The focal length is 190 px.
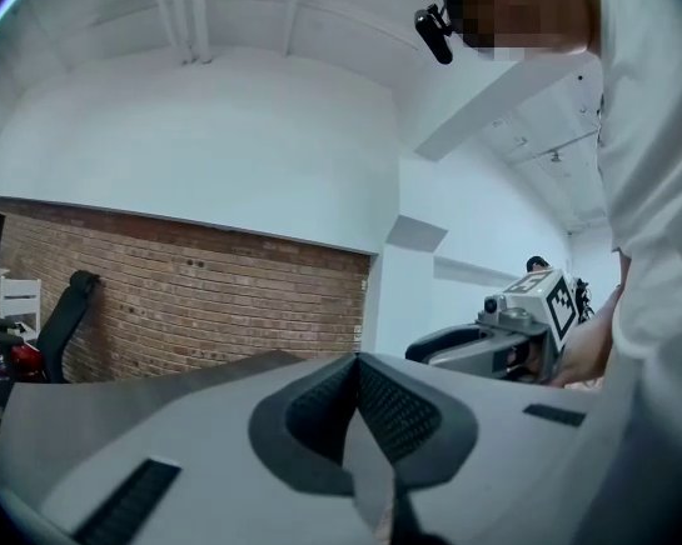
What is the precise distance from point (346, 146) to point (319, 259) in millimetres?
798

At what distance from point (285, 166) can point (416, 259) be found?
3.314ft

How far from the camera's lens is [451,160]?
1.427m

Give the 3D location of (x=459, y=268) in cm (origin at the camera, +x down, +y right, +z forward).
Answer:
(-2.7, 103.6, 147.1)

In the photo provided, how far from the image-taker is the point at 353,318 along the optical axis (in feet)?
4.112

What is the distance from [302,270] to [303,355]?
21.07 inches

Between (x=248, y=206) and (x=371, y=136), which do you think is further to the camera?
(x=371, y=136)

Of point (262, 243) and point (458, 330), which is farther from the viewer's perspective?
point (262, 243)

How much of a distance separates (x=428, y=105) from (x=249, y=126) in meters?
1.182

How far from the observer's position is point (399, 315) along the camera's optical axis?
1132mm

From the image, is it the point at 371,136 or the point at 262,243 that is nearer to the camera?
the point at 262,243

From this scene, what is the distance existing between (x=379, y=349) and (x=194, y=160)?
1572 millimetres

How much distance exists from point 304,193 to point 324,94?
91.2cm

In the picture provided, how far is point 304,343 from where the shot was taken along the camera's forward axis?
1.148 metres

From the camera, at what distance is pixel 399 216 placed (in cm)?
100.4

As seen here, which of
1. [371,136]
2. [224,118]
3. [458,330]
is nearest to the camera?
[458,330]

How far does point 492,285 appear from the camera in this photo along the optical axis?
1.638 metres

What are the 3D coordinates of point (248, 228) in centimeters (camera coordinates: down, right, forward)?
(-23.3, -50.0, 94.9)

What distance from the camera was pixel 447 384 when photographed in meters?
0.065

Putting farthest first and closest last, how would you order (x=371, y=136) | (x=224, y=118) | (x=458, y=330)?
(x=371, y=136)
(x=224, y=118)
(x=458, y=330)

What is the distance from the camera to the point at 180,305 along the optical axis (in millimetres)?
929

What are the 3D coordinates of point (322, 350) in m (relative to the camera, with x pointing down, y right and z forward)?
(0.506, -0.124, 1.181)

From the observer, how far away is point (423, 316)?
3.886 feet
